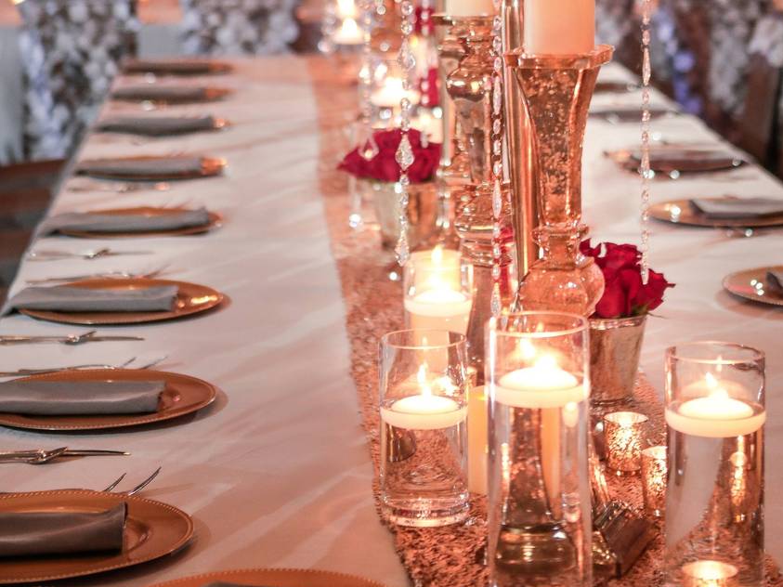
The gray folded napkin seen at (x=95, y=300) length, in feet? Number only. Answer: 0.8
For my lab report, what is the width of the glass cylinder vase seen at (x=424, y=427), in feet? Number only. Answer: 0.3
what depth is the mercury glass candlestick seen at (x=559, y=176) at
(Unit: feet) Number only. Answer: 7.6
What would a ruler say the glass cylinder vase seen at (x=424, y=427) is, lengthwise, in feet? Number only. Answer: 0.7
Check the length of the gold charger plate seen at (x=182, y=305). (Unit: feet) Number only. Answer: 1.0
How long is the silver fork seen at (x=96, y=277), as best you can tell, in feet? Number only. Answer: 0.7
